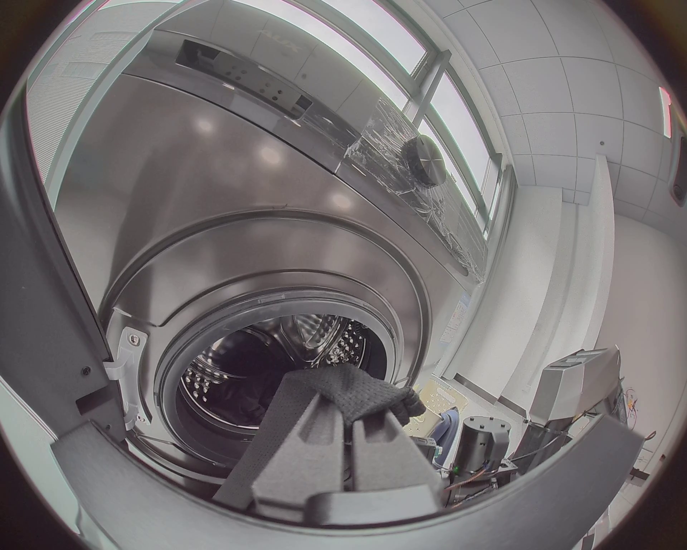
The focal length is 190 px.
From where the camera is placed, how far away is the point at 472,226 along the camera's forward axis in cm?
27.3

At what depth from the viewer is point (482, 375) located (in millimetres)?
1613

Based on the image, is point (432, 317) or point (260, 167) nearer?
point (260, 167)

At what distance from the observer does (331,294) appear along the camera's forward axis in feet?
0.579

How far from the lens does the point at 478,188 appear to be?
64.33 inches

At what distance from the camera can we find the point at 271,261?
0.473ft

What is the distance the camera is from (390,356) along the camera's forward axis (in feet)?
0.820

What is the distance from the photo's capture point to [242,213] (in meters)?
0.119

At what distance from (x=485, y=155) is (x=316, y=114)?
2.658 m

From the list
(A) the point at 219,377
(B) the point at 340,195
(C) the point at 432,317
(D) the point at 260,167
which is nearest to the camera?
(D) the point at 260,167

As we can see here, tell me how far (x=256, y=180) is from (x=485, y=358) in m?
2.474

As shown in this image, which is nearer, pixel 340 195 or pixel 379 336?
pixel 340 195

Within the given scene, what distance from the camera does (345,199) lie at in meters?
0.150

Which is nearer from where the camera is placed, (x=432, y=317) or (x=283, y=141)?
(x=283, y=141)

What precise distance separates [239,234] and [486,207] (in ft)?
8.641

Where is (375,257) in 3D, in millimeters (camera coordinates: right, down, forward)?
(35, -17, 192)

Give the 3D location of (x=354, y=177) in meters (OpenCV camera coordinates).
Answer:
(0.010, -0.082, 0.147)

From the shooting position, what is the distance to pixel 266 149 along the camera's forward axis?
0.110 m

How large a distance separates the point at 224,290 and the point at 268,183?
88 millimetres

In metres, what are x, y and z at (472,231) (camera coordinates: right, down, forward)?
(0.220, -0.071, 0.272)

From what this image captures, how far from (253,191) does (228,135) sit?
0.044m

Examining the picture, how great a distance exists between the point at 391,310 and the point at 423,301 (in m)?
0.057

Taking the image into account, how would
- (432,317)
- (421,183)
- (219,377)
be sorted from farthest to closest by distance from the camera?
1. (219,377)
2. (432,317)
3. (421,183)
